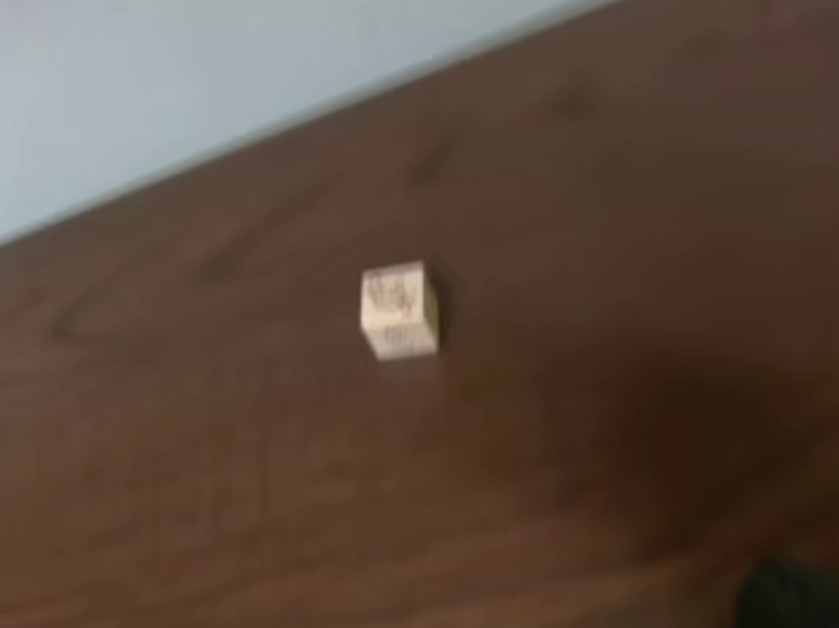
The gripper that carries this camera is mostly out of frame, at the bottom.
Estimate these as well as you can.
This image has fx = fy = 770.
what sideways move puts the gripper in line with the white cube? Right: 2.1 cm
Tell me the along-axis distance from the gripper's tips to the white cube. Roughly 25.3 cm
